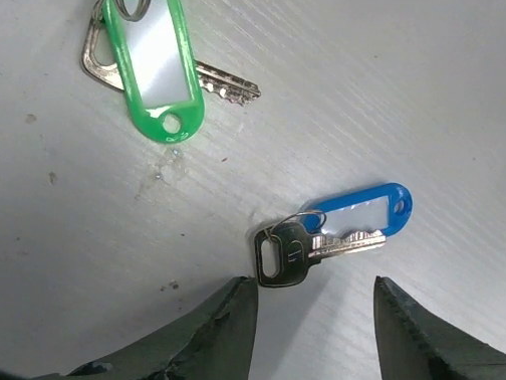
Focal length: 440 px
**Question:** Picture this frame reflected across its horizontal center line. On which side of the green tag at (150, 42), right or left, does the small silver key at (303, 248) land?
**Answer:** right

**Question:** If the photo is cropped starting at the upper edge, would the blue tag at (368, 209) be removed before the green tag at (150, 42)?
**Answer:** no

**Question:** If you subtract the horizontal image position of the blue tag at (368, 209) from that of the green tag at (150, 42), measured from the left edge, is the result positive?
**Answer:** no

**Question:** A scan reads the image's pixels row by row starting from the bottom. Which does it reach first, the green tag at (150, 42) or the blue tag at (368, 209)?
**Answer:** the blue tag

